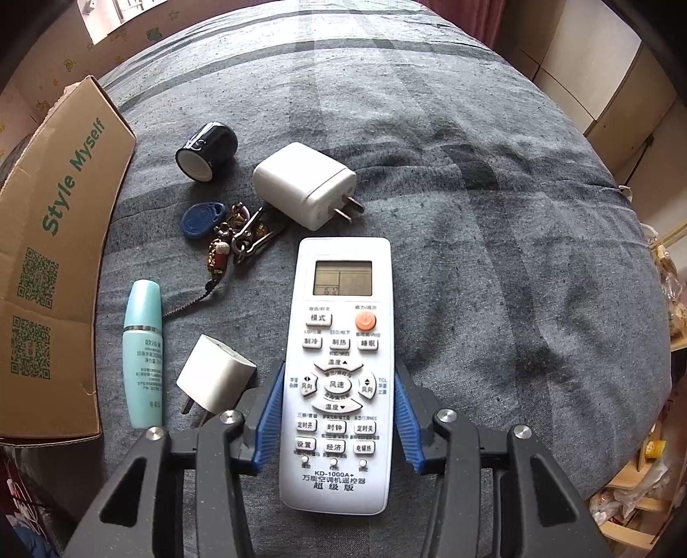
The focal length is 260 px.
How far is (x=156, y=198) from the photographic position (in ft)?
0.536

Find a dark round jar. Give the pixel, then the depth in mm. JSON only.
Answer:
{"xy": [208, 150], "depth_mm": 145}

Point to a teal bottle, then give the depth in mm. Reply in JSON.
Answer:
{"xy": [143, 356], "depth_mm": 111}

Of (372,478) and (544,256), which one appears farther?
(544,256)

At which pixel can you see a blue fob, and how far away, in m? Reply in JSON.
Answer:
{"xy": [201, 220], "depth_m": 0.152}

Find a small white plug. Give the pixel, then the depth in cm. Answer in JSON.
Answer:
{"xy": [215, 378], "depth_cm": 10.5}

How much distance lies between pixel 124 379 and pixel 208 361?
0.205 feet

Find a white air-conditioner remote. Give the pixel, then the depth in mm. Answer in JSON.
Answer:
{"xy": [339, 369], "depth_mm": 102}

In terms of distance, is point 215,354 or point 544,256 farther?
point 544,256

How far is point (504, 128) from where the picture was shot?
178 millimetres

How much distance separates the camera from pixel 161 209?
0.161 meters

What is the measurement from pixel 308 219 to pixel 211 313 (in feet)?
0.248

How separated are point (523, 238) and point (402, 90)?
0.606 ft

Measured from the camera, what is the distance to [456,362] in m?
0.119

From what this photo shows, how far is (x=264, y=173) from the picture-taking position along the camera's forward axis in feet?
0.448

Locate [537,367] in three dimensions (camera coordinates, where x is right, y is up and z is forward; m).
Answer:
(0.113, -0.039, 0.115)

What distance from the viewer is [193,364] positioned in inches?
4.27

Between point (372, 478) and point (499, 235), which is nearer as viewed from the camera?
point (372, 478)

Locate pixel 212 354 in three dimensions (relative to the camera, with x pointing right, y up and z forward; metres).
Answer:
(-0.058, -0.026, 0.109)

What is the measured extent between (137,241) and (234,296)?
0.332ft

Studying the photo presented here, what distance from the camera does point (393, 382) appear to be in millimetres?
99

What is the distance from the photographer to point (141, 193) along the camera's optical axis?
16.6 cm

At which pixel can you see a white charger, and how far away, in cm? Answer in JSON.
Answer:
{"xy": [307, 189], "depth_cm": 13.1}
